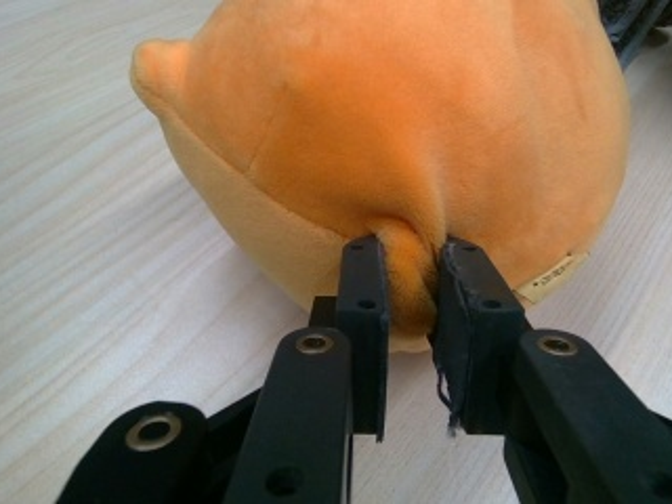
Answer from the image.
> What's the camera's distance to the orange fabric at (408, 276)? Give it in cm. Answer in JSON.
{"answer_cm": 9.4}
> Please determine how far apart the small beige label at (553, 278) and point (549, 435) are. Give it in cm. Answer in JSON.
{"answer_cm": 5.9}
> In three-dimensional space, how far apart are point (526, 469) and the orange fabric at (408, 276)? Give it in cm. Answer in JSON.
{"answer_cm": 4.1}
> Can you tell how far the small beige label at (553, 278) is from the camera? Give it in cm. Answer in JSON.
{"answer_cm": 10.8}
> How far is point (494, 80) located from point (282, 59)? Give it in cm. Answer in JSON.
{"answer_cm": 4.8}
> Tell me the distance between the camera and point (549, 435). Give it in cm. Answer in JSON.
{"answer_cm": 5.7}
